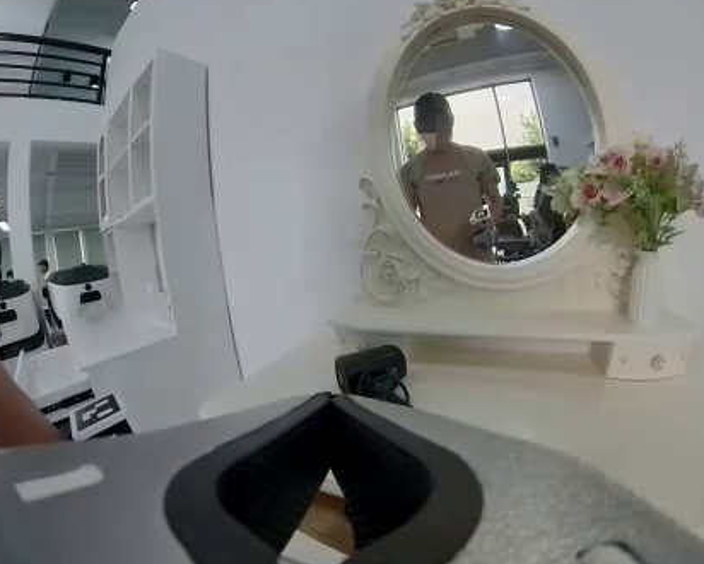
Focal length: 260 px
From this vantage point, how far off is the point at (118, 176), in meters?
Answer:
~1.019 meters
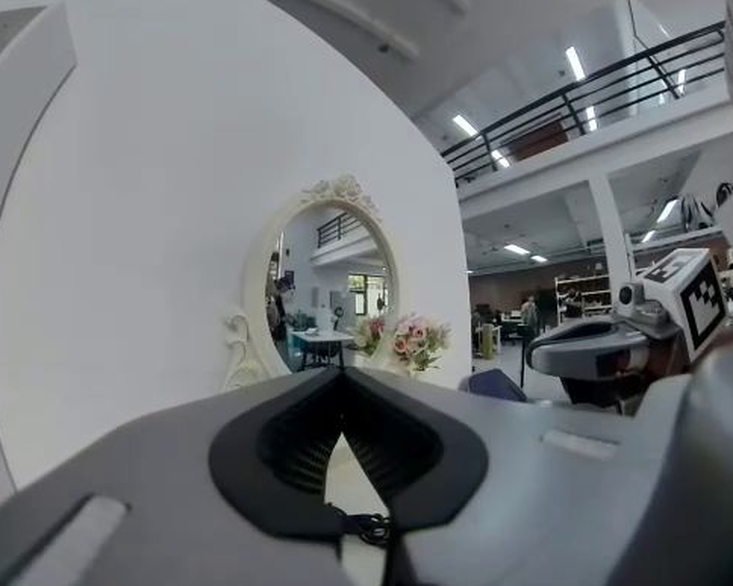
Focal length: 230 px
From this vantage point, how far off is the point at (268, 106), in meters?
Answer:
~0.573 meters
